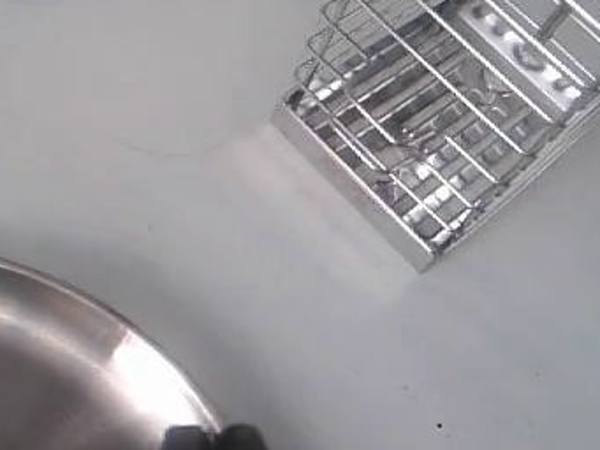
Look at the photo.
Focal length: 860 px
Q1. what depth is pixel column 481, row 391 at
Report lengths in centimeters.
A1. 36.7

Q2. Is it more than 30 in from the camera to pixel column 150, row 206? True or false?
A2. false

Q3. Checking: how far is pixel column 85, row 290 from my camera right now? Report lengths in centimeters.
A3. 32.7

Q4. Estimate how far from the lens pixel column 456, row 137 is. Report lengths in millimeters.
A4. 438

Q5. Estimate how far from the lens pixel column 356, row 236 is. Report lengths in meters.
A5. 0.391

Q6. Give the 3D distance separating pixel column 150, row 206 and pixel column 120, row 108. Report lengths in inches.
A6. 2.2

